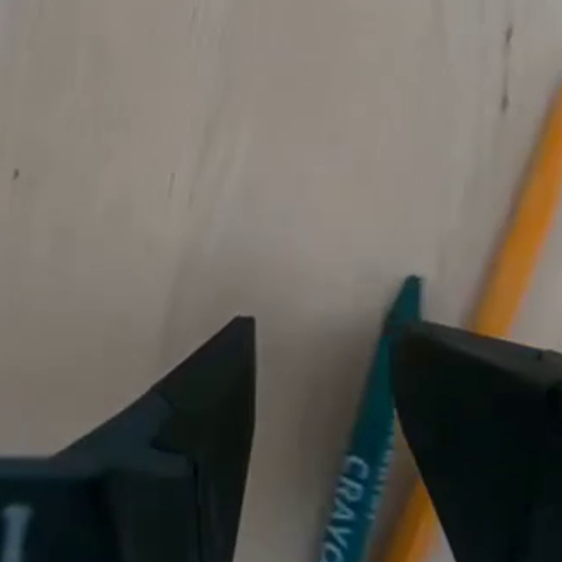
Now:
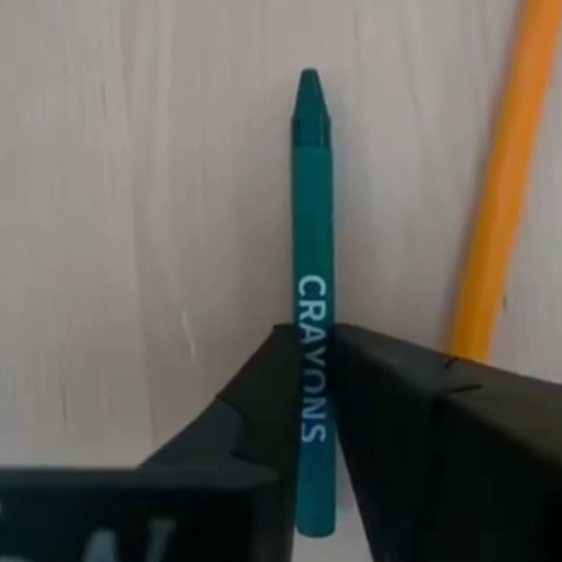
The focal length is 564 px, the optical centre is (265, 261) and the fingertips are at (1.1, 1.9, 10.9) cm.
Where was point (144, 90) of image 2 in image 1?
[209, 193]
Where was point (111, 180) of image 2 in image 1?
[158, 262]
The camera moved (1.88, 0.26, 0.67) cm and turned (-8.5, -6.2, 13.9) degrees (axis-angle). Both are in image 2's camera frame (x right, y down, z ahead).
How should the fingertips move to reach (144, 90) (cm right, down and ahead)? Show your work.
Same point in image 1: (209, 193)
Lens distortion: small
Without the rotation = (209, 193) rotated by (8.5, 6.2, -13.9) degrees = (244, 116)
Parallax in x = 244 - 144 = 100 px
Pixels from centre = 244 - 265 = -21 px
Depth = (focal length * move right - pixels from centre * move ahead) / parallax = (564 * 1.88 - (-21) * 0.67) / 100 = (1060.32 - (-14.07)) / 100 = 1074.39 / 100 = 10.7 cm
Right of the camera = (x - centre x) * depth / focal length = (144 - 265) * 10.7 / 564 = -2.3 cm
Down from the camera = (y - centre y) * depth / focal length = (90 - 261) * 10.7 / 564 = -3.2 cm
Offset = (right, down, depth) - fingertips = (-2.3, -3.2, 10.7) - (1.1, 1.9, 10.9) = (-3.4, -5.1, -0.2) cm
If I closed now, would that point be between the fingertips? no
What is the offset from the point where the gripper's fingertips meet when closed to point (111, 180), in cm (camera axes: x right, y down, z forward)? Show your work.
Same point in image 1: (158, 262)
Lens distortion: small
Without the rotation = (158, 262) rotated by (8.5, 6.2, -13.9) degrees = (212, 197)
Parallax in x = 212 - 111 = 101 px
Pixels from centre = 212 - 265 = -53 px
Depth = (focal length * move right - pixels from centre * move ahead) / parallax = (564 * 1.88 - (-53) * 0.67) / 101 = (1060.32 - (-35.51)) / 101 = 1095.83 / 101 = 10.8 cm
Right of the camera = (x - centre x) * depth / focal length = (111 - 265) * 10.8 / 564 = -2.9 cm
Down from the camera = (y - centre y) * depth / focal length = (180 - 261) * 10.8 / 564 = -1.6 cm
Offset = (right, down, depth) - fingertips = (-2.9, -1.6, 10.8) - (1.1, 1.9, 10.9) = (-4.0, -3.5, -0.1) cm
If I closed now, would that point be between the fingertips? no
